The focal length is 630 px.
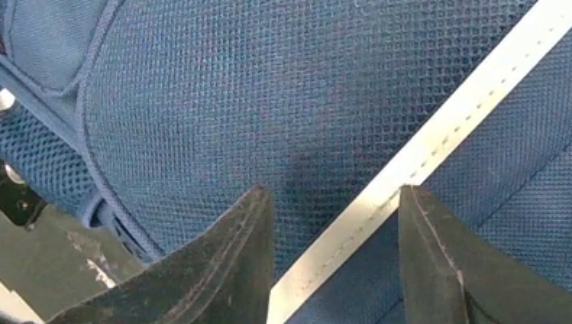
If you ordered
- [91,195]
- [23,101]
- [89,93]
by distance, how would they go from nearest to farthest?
[89,93], [23,101], [91,195]

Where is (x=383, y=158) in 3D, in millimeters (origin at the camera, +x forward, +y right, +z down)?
(161, 25, -1)

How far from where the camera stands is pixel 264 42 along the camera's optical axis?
16.7 centimetres

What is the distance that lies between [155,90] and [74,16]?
0.167 ft

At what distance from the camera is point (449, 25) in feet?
0.475

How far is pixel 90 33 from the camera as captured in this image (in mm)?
220

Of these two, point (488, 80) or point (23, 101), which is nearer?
point (488, 80)

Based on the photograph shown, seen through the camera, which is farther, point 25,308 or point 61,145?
point 25,308

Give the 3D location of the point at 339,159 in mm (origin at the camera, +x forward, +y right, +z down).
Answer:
(165, 14, -1)

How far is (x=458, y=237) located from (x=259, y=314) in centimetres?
4.4

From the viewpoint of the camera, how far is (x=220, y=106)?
18.1 centimetres

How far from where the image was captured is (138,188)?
20.5cm

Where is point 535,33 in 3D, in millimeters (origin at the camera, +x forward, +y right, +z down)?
(137, 57, -29)

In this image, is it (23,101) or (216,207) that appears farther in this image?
(23,101)

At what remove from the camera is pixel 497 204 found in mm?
156

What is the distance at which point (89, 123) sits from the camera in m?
0.213

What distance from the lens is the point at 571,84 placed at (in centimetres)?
13.9

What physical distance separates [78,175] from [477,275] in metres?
0.229

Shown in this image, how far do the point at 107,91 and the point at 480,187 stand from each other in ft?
0.394

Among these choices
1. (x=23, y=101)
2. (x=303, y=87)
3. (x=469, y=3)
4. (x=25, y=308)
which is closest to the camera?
(x=469, y=3)

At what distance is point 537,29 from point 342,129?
0.055 m

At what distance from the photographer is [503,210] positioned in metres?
0.155

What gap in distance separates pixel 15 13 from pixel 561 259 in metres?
0.197
